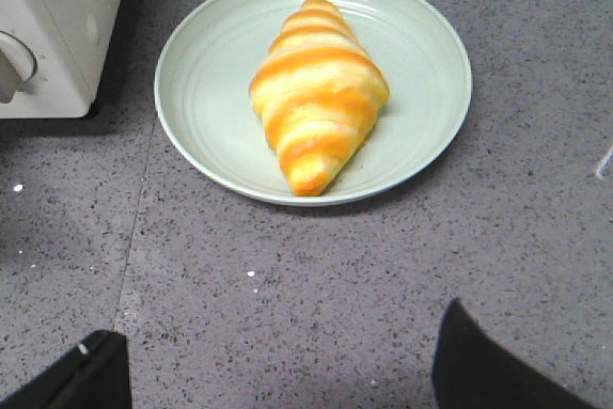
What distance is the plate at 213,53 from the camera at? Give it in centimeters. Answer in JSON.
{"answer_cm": 37.2}
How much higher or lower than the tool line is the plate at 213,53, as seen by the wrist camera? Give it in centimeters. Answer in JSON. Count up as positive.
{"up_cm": 5.0}
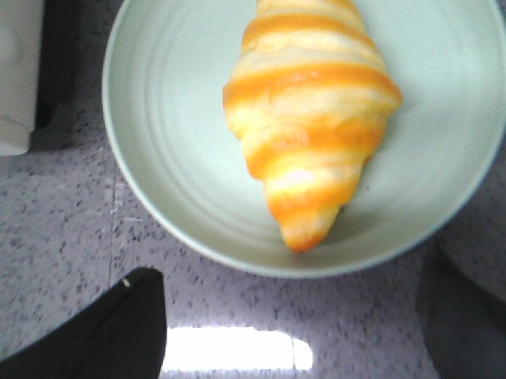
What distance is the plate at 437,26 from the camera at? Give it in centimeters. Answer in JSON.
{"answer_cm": 22.6}
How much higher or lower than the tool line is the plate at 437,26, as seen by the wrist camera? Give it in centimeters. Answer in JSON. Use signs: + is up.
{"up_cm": 6.4}
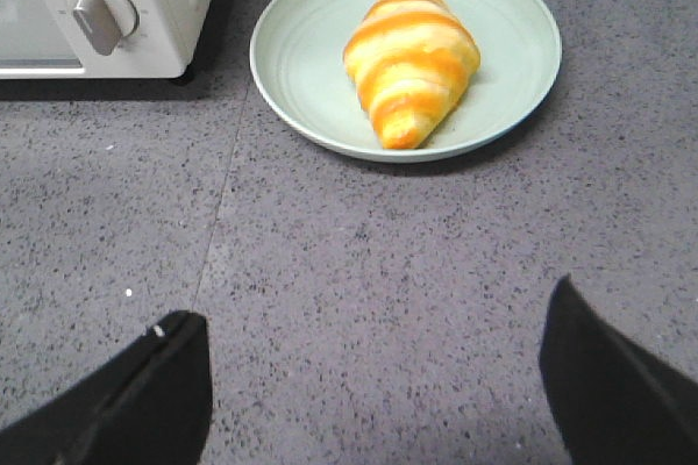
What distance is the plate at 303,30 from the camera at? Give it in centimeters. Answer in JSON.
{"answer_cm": 40.5}
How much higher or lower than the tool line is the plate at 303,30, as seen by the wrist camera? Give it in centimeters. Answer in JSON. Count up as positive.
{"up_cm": 3.5}
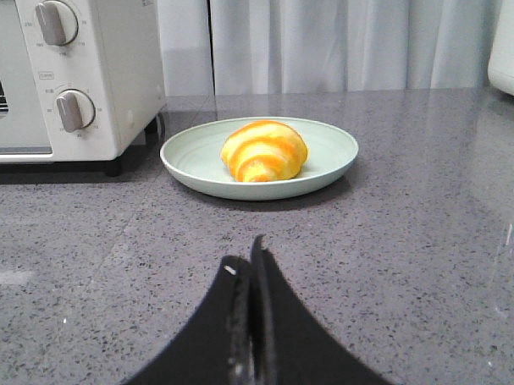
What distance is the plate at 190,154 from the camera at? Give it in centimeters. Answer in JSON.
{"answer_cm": 45.4}
